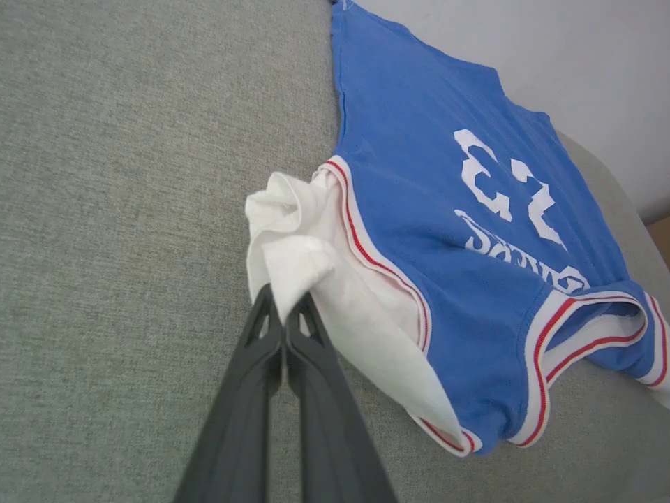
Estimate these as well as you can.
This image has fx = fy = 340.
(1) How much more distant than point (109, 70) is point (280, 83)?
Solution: That's about 0.061 m.
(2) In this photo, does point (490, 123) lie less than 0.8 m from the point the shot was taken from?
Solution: yes
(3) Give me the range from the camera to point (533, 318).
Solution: The camera is 0.236 m from point (533, 318).
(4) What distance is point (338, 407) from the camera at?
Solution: Roughly 0.064 m.
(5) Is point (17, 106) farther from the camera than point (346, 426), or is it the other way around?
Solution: Point (17, 106).
